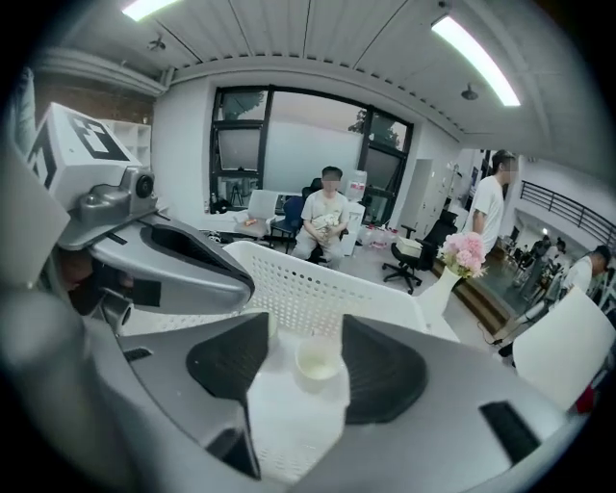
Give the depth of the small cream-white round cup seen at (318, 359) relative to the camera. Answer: 28 cm or so.
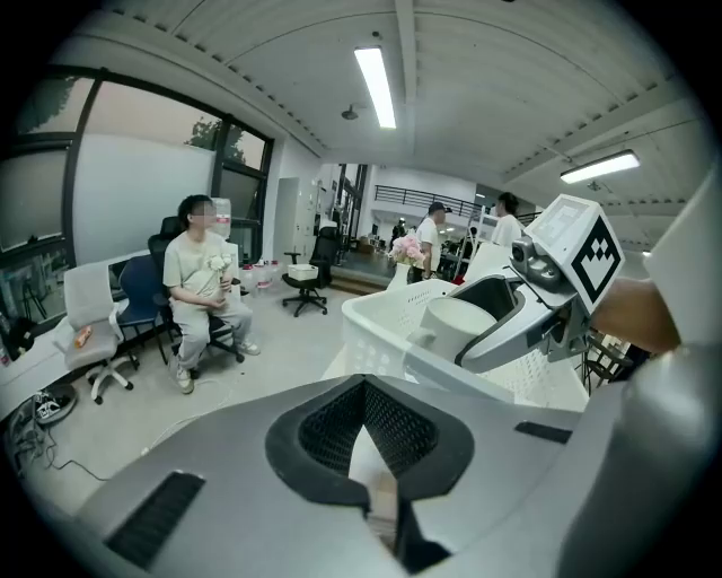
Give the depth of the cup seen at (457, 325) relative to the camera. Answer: 14 cm or so.
